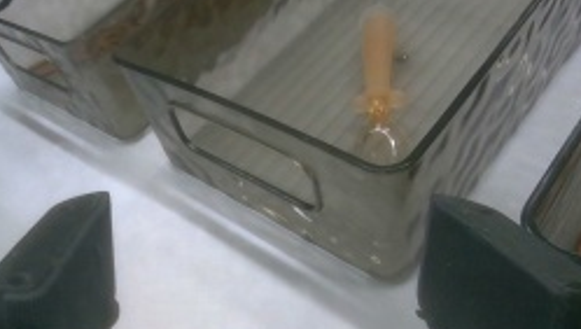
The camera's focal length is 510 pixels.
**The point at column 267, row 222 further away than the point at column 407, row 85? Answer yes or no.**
No.

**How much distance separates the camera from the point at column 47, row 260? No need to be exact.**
7 centimeters.

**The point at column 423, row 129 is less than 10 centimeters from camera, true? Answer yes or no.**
No.

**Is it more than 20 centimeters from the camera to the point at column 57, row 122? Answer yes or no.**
Yes.

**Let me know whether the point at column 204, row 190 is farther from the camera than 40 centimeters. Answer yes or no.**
No.

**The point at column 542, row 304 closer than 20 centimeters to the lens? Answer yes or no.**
Yes.

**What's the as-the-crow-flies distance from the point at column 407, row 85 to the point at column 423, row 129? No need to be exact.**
4 centimeters.

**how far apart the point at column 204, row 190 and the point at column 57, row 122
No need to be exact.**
14 centimeters.

